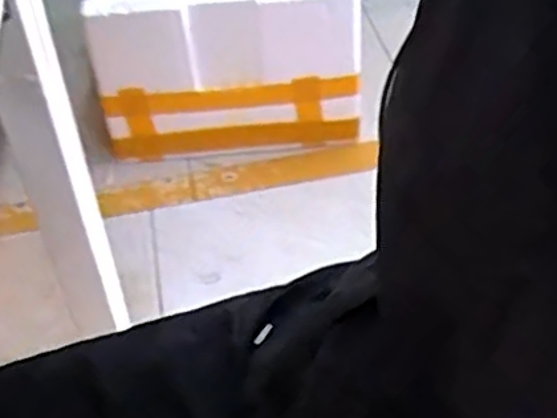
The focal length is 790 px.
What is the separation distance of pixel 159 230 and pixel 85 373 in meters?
0.884

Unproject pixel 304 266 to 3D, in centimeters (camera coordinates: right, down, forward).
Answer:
(4.4, 9.5, 132.8)

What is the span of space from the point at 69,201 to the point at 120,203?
1.817ft

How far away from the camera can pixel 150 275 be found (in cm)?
132.7

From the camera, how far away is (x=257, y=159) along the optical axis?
1.491m

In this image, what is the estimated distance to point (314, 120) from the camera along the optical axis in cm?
144.7

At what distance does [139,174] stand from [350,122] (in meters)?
0.406

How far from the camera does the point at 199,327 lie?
0.527 m

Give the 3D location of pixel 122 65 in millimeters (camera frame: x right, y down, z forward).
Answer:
(-265, -244, 1334)

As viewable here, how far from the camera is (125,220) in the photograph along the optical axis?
1.380 metres

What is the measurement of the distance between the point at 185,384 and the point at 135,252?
88.1cm

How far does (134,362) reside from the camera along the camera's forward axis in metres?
0.507

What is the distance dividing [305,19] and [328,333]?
99.8 cm

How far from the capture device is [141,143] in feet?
4.869

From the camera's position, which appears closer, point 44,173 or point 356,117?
point 44,173

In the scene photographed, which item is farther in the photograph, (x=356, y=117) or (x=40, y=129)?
(x=356, y=117)

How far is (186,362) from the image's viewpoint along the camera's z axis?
1.636 ft

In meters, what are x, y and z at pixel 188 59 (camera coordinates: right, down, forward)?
(-0.152, -0.256, 1.333)

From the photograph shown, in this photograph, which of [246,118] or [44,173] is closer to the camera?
[44,173]

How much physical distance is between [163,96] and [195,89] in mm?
63

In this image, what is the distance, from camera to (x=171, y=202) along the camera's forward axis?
4.724ft
